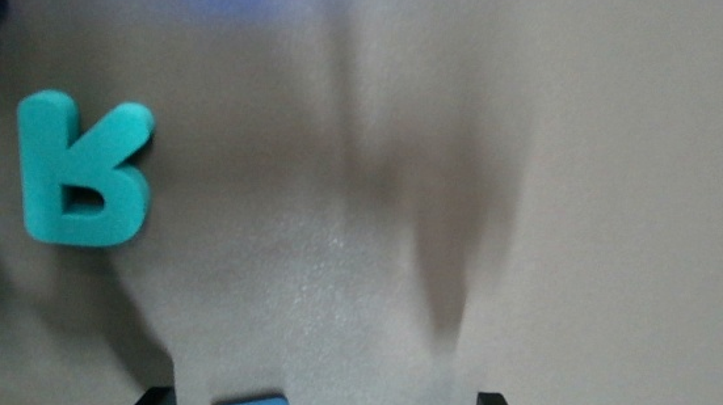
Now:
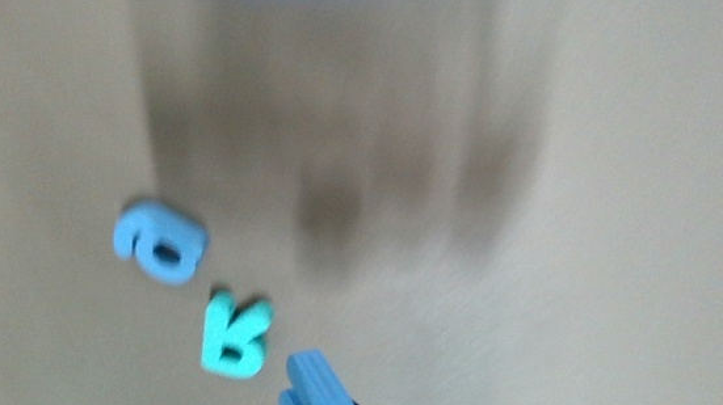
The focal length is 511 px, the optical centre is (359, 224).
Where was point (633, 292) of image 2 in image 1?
[683, 22]
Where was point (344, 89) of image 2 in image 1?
out of view
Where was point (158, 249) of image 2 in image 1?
out of view
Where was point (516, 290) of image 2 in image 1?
[537, 31]
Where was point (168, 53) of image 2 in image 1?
out of view
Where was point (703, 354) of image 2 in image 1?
out of view
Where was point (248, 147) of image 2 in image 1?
out of view
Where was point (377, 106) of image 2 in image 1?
out of view
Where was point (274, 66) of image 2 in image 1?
out of view
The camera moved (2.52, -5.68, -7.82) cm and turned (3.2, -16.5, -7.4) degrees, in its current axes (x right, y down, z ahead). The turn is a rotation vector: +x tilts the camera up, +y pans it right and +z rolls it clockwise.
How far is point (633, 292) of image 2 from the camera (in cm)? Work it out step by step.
In image 1: (683, 22)
Lens distortion: small
With the camera's turn undone = (683, 22) rotated by (-3.2, 16.5, 7.4) degrees = (964, 67)
Disparity in x = 964 - 633 = 331 px
Pixels from centre = 964 - 359 = 605 px
Depth = (focal length × move right - pixels from centre × move ahead) / disparity = (511 × 2.52 - 605 × (-7.82)) / 331 = (1287.72 - (-4731.1)) / 331 = 6018.82 / 331 = 18.2 cm
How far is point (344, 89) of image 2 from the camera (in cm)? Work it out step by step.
In image 1: out of view, so can't triangulate
Estimated depth ≈ 16.4 cm
